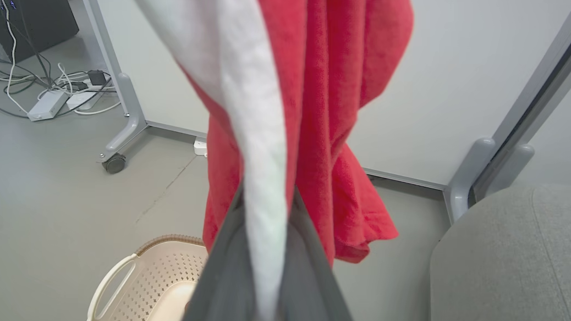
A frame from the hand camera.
I need to know if the surface at x=3, y=75 is closer than 93 cm to the camera. Return a boolean.
Answer:
false
Distance from camera to the surface at x=126, y=316 minus distance to the surface at x=527, y=304: what is it? In centimeters, please.
Answer:
Looks like 17.5 cm.
Work out how far the dark cabinet at x=24, y=3 is from the camera's viewpoint. In centimeters, please.
Answer:
124.0 cm from the camera.
For this image, determine the depth of the surface at x=154, y=129. In centimeters, please.
Answer:
94.4 cm.
depth from camera for the cream basket at x=162, y=271
In centimeters, please.
Answer:
Its depth is about 50.5 cm.
